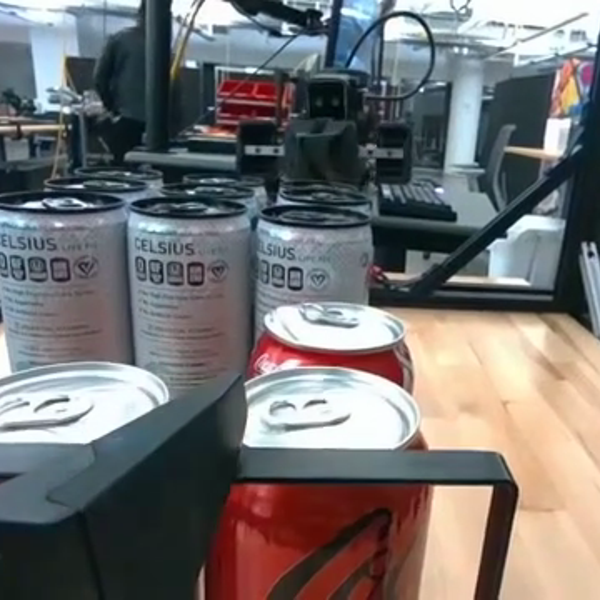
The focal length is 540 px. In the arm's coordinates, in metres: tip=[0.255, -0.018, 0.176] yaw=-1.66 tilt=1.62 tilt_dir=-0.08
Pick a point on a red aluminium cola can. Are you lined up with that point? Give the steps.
Red aluminium cola can: at (319, 334)
Where the gripper would land if it went straight down: (424, 457)
Gap right in the picture ≈ -0.032 m
Gap up in the picture ≈ 0.088 m
Picture right, in the arm's axes = (cos(yaw), sin(yaw)) = (cos(-1.66), sin(-1.66)) = (-0.089, -0.996)
Picture up, in the arm's axes = (-sin(yaw), cos(yaw)) = (0.996, -0.089)
Move = gap right * picture right + gap up * picture up = -0.032 * (-0.089, -0.996) + 0.088 * (0.996, -0.089) = (0.090, 0.024) m
Goal = tip + move = (0.255, -0.018) + (0.090, 0.024) = (0.345, 0.006) m
Distance to move = sqrt(0.090^2 + 0.024^2) = 0.093 m
Lined up (within 0.02 m)? 0.093 >= 0.02, so no
